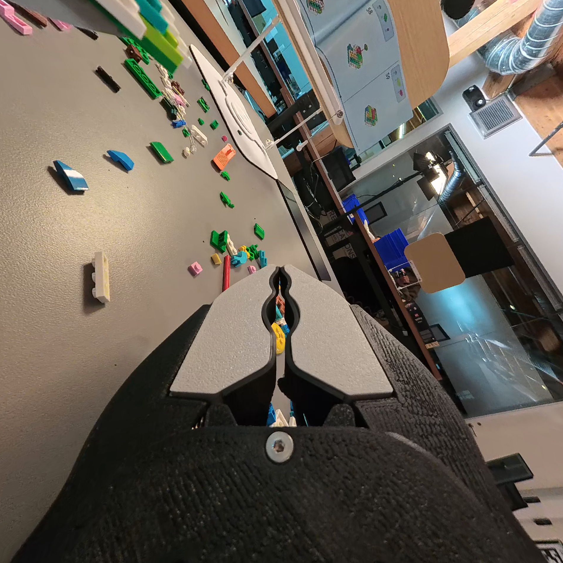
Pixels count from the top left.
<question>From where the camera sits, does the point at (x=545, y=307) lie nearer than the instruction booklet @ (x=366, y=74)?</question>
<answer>Nope.</answer>
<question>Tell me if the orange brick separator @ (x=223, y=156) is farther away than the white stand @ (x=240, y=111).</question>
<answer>Nope.</answer>
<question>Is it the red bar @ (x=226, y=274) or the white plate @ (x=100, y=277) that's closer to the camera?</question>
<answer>white plate</answer>
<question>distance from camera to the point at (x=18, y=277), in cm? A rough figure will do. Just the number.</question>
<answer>9</answer>
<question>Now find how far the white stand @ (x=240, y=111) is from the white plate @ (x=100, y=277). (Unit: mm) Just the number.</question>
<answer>491</answer>
